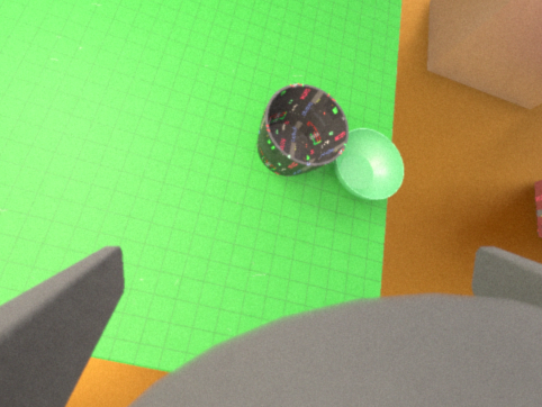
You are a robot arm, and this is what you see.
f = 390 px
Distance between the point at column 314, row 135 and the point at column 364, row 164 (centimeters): 8.1
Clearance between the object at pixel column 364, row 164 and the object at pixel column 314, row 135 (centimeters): 0.9
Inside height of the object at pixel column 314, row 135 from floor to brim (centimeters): 7.1
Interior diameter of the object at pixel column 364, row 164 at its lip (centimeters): 9.0
